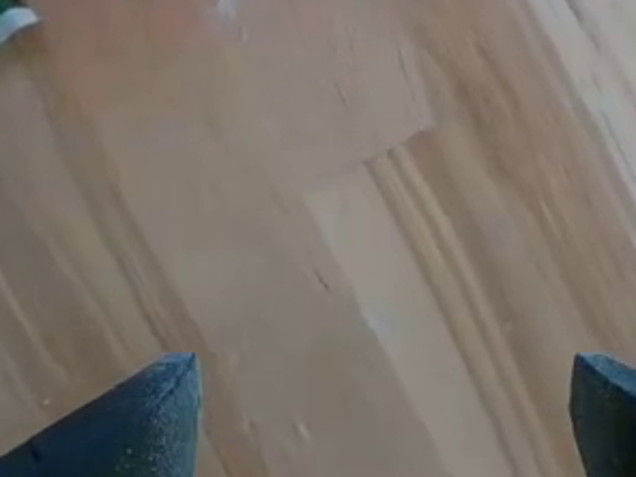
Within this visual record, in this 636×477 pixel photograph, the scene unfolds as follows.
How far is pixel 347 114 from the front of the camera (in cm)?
16.7

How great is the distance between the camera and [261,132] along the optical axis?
6.42 inches

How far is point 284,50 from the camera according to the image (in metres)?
0.168

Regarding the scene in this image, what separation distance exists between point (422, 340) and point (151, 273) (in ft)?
0.206

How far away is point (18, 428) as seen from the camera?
0.144m

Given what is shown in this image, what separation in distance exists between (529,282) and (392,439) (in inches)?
1.97

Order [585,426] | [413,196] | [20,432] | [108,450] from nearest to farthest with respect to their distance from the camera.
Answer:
[108,450] → [585,426] → [20,432] → [413,196]

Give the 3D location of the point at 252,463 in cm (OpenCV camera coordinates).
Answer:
(-1.4, 4.9, 14.9)

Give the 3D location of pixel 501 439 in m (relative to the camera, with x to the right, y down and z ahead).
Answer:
(0.043, 0.047, 0.159)

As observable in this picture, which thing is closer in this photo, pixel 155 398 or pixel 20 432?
pixel 155 398

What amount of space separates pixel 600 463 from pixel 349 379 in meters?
0.069

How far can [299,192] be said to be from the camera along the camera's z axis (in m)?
0.162

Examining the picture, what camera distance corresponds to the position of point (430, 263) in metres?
0.164

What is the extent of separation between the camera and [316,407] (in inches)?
6.05

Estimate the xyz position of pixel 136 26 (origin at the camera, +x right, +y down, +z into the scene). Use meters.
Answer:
(-0.042, -0.049, 0.163)

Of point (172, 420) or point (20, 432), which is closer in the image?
point (172, 420)

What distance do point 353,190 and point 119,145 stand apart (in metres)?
0.054

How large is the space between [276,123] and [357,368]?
2.35 inches

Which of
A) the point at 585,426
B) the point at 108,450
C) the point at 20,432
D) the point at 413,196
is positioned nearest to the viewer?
the point at 108,450

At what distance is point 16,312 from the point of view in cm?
14.8

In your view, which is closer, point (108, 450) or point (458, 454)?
point (108, 450)

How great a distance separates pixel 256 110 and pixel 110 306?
5.5cm

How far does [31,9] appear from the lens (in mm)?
154
